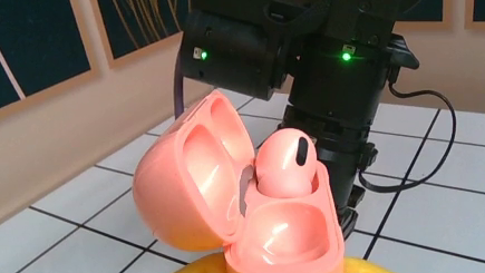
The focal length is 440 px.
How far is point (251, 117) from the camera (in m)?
0.687
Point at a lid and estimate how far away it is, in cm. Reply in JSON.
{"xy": [185, 182], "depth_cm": 7.0}
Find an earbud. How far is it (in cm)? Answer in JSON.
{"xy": [284, 164], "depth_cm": 8.8}
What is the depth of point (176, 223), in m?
0.073
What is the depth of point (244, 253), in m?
0.075
